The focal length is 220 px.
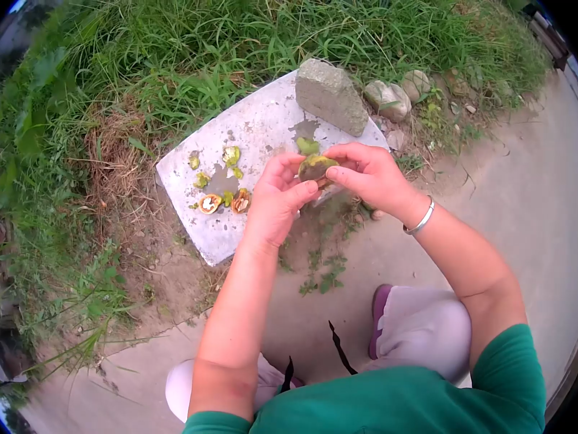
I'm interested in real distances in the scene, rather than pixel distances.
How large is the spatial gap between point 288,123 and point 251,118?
0.073 m

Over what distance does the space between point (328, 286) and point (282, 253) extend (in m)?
0.152

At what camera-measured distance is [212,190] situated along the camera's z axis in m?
0.396

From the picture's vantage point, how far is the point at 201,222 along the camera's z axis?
394 millimetres

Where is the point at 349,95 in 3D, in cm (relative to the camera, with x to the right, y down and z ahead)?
(10.0, -19.7, 31.2)

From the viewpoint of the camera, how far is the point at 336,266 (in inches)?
22.19

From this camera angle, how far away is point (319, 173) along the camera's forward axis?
0.258 metres

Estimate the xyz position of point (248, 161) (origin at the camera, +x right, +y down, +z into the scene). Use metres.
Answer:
(-0.073, -0.102, 0.393)

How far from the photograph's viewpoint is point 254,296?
0.865 feet

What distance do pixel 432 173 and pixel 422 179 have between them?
0.153ft

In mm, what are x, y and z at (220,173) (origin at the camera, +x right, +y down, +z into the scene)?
(-128, -83, 397)

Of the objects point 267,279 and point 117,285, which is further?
point 117,285

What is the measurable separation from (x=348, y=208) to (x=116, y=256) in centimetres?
74.7

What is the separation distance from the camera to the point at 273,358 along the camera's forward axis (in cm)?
55.9

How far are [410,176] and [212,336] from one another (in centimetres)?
65.4

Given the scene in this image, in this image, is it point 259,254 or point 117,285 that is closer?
point 259,254

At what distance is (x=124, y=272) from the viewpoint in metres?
0.585

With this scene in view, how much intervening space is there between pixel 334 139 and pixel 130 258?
703 mm

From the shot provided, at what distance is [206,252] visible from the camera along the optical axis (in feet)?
1.290

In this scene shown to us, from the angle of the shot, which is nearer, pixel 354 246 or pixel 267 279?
pixel 267 279

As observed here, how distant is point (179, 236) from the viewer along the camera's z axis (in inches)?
23.42
